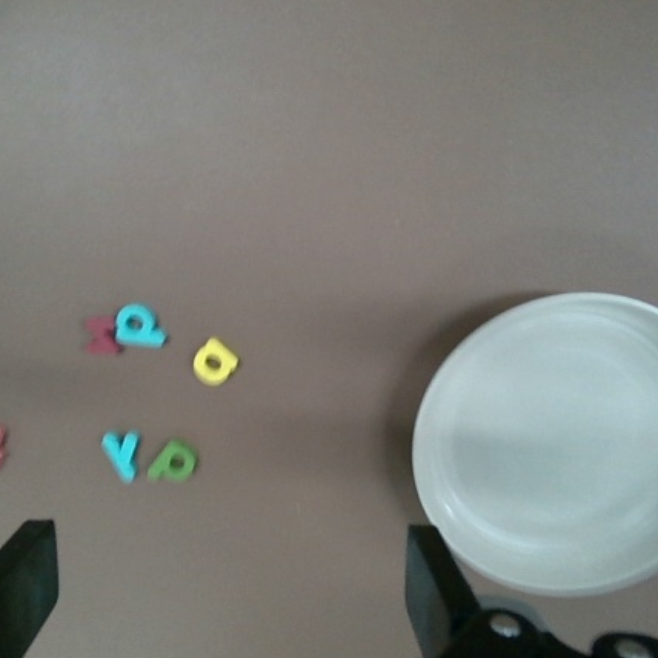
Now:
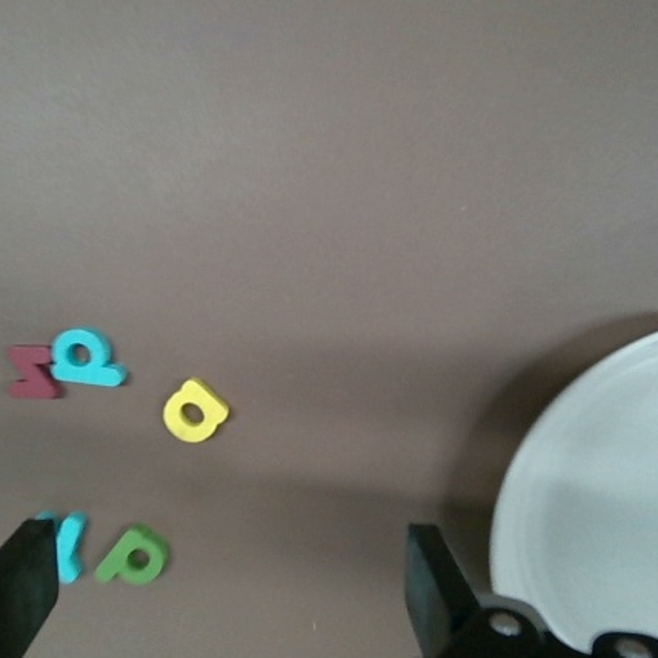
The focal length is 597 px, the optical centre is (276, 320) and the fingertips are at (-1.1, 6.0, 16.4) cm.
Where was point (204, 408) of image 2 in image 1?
[221, 359]
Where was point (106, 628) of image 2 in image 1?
[155, 510]
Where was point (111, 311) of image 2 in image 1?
[156, 291]
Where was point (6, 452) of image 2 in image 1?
[83, 391]
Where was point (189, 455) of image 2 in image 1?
[211, 392]
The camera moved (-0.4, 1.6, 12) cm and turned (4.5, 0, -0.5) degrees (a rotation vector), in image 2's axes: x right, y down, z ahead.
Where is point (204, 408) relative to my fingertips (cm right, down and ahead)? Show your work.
Match in image 1: (221, 359)
Lens distortion: small
Corrected for the turn = (221, 359) rotated by (-4.5, 0, 0.5) degrees = (220, 406)
Disparity in x = 220 - 204 = 16 px
Pixels from centre = 220 - 276 = -56 px
Depth = (focal length · move right - pixels from centre · move ahead) / disparity = (597 · (-0.4) - (-56) · 12) / 16 = (-238.8 - (-672)) / 16 = 433.2 / 16 = 27.1 cm
Right of the camera = (x - centre x) · depth / focal length = (204 - 276) · 27.1 / 597 = -3.3 cm
Down from the camera = (y - centre y) · depth / focal length = (408 - 320) · 27.1 / 597 = 4.0 cm
From the fingertips = (right, down, depth) - fingertips = (-3.3, 4.0, 27.1) - (-1.1, 6.0, 16.4) = (-2.2, -2.0, 10.7) cm
Between the fingers? no
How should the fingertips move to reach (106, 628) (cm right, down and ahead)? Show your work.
Match in image 1: (155, 510)
Lens distortion: small
Corrected for the turn = (155, 510) rotated by (-4.5, 0, 0.5) degrees = (150, 562)
Disparity in y = 562 - 628 = -66 px
Pixels from centre = 562 - 320 = 242 px
Depth = (focal length · move down - pixels from centre · move ahead) / disparity = (597 · 1.6 - 242 · 12) / (-66) = (955.2 - 2904) / (-66) = -1948.8 / (-66) = 29.5 cm
Right of the camera = (x - centre x) · depth / focal length = (106 - 276) · 29.5 / 597 = -8.4 cm
Down from the camera = (y - centre y) · depth / focal length = (628 - 320) · 29.5 / 597 = 15.2 cm
From the fingertips = (right, down, depth) - fingertips = (-8.4, 15.2, 29.5) - (-1.1, 6.0, 16.4) = (-7.3, 9.2, 13.1) cm
Between the fingers? no
